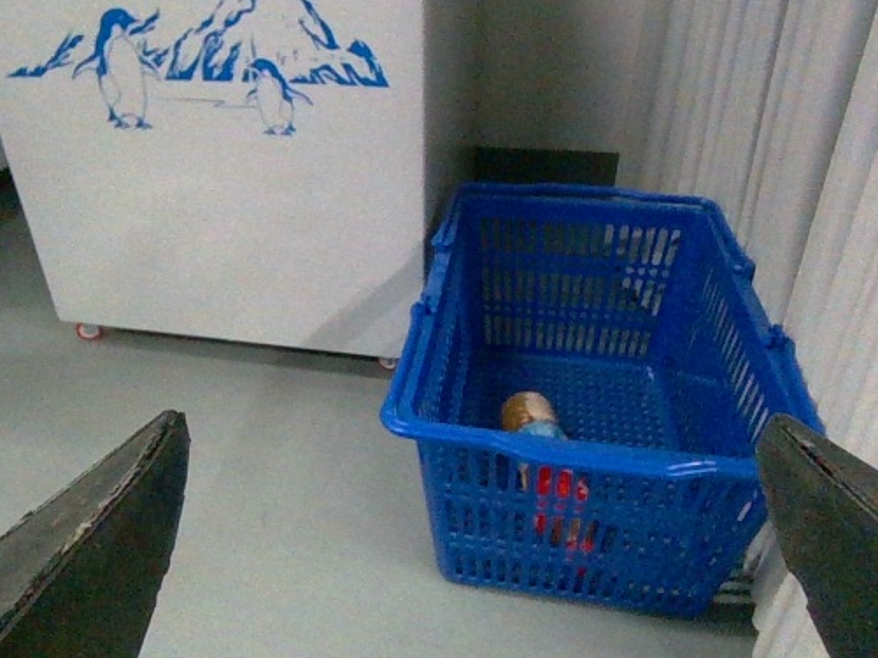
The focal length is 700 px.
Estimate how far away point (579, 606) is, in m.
0.66
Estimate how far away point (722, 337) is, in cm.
66.8
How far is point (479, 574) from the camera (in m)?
0.66
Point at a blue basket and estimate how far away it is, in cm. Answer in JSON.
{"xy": [607, 300], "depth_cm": 87.3}
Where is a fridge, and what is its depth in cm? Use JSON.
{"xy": [225, 44], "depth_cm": 67.5}
